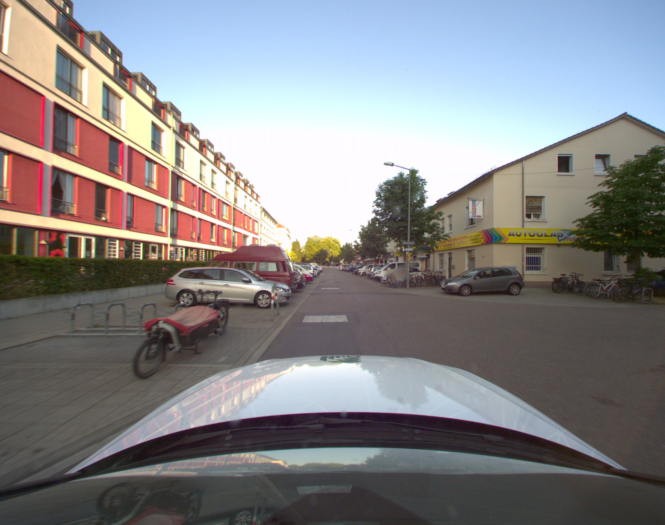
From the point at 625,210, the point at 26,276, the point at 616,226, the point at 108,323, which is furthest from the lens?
the point at 616,226

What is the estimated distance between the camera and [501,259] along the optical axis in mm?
16836

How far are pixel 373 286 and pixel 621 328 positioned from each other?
13847 mm

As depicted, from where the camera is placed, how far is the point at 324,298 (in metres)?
12.2

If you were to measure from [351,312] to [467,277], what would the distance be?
827cm

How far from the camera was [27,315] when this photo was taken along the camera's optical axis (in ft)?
22.9

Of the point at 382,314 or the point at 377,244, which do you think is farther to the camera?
the point at 377,244

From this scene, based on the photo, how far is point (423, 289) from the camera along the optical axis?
16.6 metres

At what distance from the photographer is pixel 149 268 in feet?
38.9

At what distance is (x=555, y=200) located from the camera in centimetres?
1702

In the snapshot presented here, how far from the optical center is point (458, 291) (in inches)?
523

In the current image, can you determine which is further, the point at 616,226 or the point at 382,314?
the point at 616,226

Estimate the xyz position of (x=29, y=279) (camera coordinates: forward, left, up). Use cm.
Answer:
(721, 891, -52)

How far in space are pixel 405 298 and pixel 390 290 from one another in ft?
16.4

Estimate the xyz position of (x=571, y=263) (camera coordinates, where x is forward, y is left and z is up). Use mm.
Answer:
(16942, -15928, -137)

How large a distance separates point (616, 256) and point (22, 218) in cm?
3535

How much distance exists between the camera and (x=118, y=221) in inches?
708

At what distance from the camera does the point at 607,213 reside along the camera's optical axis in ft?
45.2

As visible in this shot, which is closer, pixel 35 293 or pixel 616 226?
pixel 35 293

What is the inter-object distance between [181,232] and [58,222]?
11.3 meters

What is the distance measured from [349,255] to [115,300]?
2503 inches

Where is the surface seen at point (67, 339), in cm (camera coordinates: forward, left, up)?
(508, 550, -159)

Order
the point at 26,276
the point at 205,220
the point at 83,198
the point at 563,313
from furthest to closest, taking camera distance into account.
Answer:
1. the point at 205,220
2. the point at 83,198
3. the point at 563,313
4. the point at 26,276
